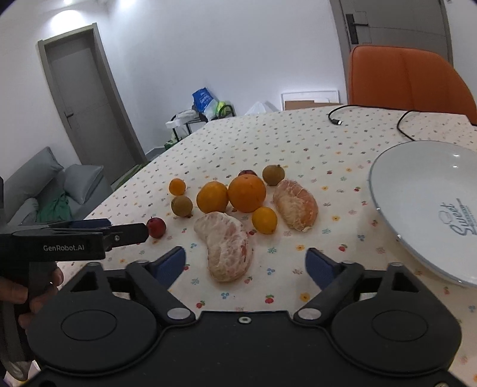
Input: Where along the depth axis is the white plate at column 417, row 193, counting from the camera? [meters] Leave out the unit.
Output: 0.186
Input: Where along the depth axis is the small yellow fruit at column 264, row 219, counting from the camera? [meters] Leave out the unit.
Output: 0.206
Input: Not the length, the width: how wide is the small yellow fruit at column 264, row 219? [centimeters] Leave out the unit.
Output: 2.5
